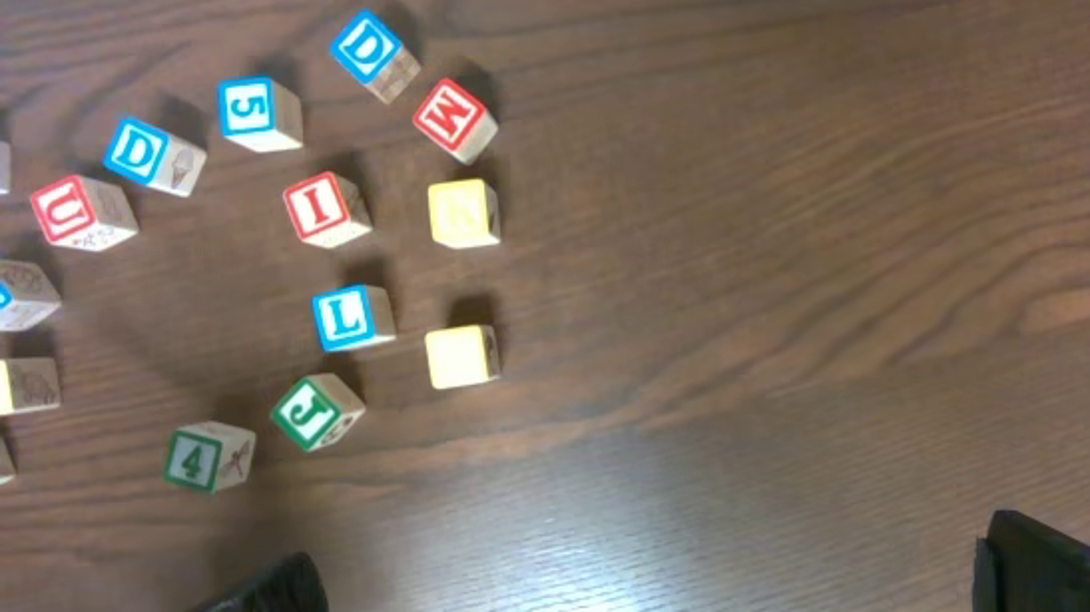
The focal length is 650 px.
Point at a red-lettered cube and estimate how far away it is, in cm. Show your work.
Location: (82, 208)
Edge pixels: (69, 178), (99, 250)
Size in the image = √((99 − 69)² + (250 − 178)²) = 78 px
Real size ≈ 4.2 cm
Depth = focal length × real size ÷ size in the image = 650 × 4.2 ÷ 78 = 35.0 cm
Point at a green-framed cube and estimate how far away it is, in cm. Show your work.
Location: (315, 413)
Edge pixels: (290, 438), (344, 385)
Size in the image = √((344 − 290)² + (438 − 385)²) = 76 px
Real size ≈ 3.9 cm
Depth = focal length × real size ÷ size in the image = 650 × 3.9 ÷ 76 = 33.4 cm
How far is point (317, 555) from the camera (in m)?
0.383
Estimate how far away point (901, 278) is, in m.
0.367
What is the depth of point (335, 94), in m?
0.378
